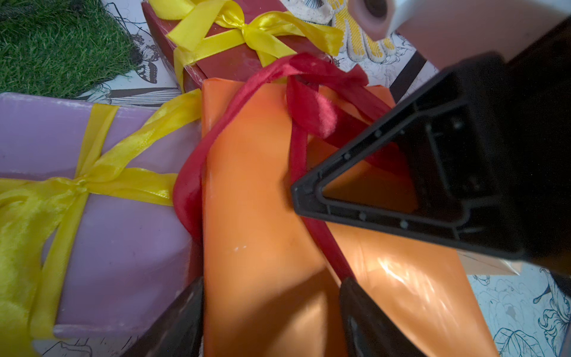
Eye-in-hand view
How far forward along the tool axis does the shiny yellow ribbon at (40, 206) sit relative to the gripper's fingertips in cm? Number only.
2.3

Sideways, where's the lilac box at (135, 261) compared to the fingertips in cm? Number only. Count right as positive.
-7.7

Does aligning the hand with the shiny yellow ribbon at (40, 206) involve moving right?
No

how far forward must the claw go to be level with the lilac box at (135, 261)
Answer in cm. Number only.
1.6

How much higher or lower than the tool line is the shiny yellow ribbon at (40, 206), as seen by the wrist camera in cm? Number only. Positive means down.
-2.8

